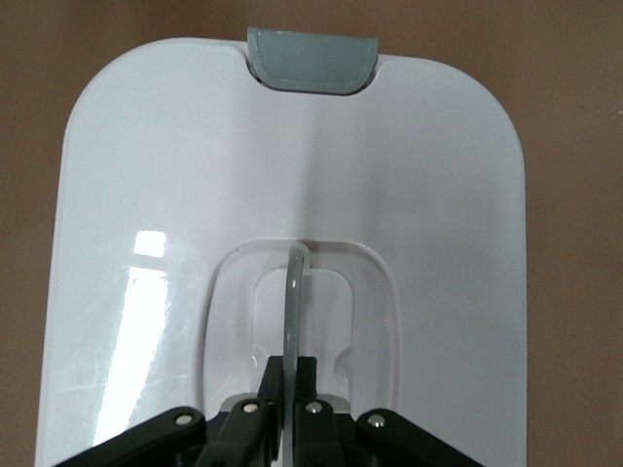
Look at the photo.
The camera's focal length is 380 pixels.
The point at (246, 266) lies at a distance from the box at pixel (117, 195) of about 2.8 in.
The estimated depth of the box at pixel (117, 195) from the camera is 7.2 in.
Between the point at (246, 266) and the point at (450, 61), the one that comes first in depth is the point at (246, 266).
Comparing the point at (531, 111) with the point at (380, 204), the nearer to the camera is the point at (380, 204).
Seen from the camera, the point at (317, 170) lies further off than the point at (288, 298) by about 1.0 in.
The camera is separated from the point at (274, 53) by 7.5 in.
